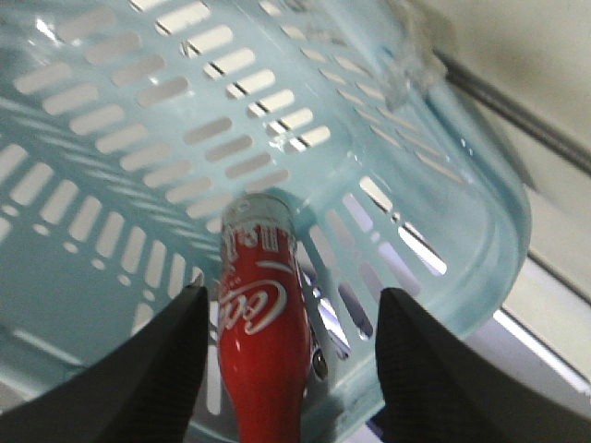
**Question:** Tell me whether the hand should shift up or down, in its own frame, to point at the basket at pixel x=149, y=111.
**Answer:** It's up in the gripper's frame.

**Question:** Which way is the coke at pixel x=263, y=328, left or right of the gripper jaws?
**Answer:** For the coke at pixel x=263, y=328, it's left.

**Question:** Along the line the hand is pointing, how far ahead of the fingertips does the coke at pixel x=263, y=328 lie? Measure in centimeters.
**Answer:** That'd be 9.7 cm.

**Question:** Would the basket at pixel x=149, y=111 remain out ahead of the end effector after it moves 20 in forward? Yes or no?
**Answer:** No.

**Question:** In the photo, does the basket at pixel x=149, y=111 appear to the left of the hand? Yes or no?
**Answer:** Yes.

